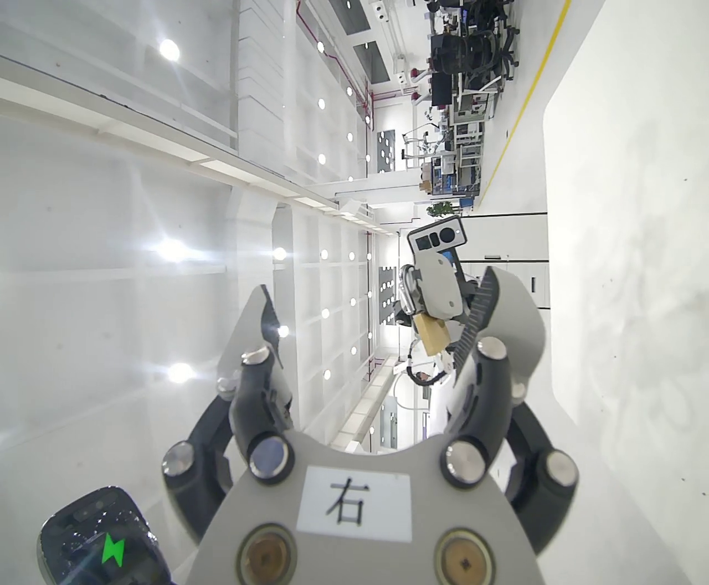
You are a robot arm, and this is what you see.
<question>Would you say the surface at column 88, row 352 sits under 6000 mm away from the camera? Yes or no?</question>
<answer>yes</answer>
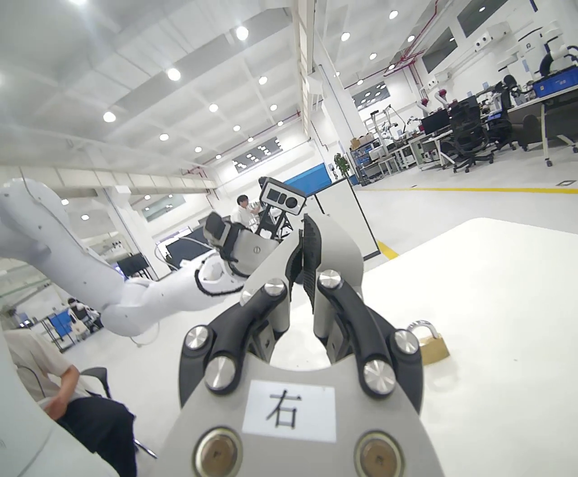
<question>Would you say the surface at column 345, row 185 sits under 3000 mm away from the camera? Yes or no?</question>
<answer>yes</answer>
